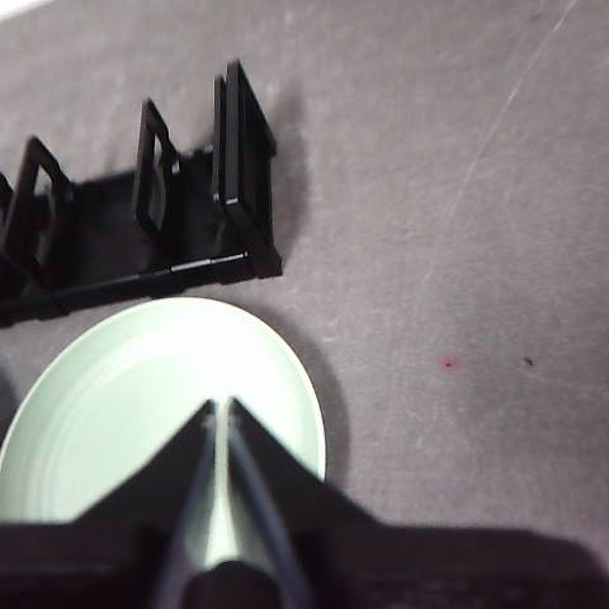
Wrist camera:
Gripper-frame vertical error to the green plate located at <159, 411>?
down by 4.8 inches

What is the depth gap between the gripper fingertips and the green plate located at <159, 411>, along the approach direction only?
7.6 inches

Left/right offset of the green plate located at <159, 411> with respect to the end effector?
left by 1.6 inches

